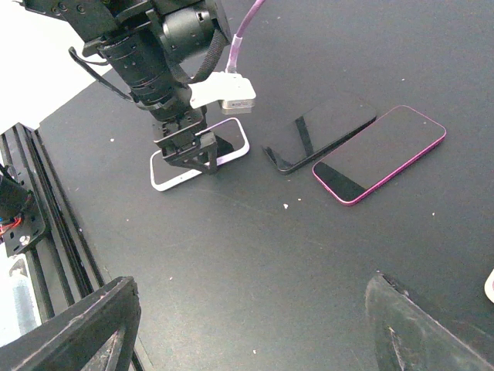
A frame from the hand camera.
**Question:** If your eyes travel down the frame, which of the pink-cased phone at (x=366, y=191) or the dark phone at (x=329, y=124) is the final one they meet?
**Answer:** The pink-cased phone

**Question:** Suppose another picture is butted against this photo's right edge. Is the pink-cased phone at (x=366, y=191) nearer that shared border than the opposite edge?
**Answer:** Yes

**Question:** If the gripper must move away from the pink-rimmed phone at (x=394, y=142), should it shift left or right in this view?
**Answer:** Left

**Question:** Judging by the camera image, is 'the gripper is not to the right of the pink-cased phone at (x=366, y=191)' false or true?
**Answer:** True

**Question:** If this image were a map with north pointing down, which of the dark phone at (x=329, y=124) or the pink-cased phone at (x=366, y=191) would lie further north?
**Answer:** The pink-cased phone

